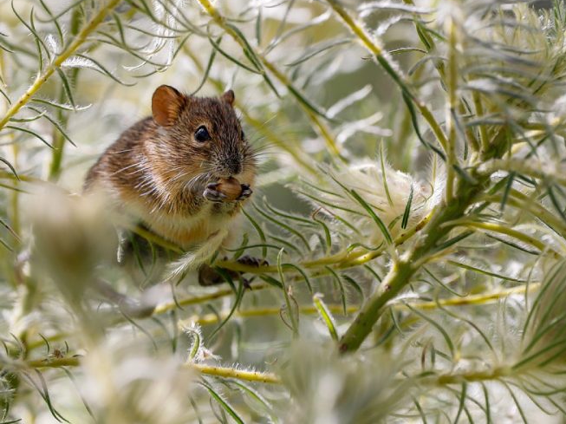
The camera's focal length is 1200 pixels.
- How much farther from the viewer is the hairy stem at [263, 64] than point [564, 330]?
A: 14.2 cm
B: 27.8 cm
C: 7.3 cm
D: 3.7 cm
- C
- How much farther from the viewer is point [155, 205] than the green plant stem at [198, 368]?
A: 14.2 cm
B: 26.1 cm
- A
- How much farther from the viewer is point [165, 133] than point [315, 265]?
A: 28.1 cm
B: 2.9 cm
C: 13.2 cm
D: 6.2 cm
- C
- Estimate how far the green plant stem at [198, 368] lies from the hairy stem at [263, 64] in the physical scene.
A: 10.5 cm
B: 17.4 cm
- A
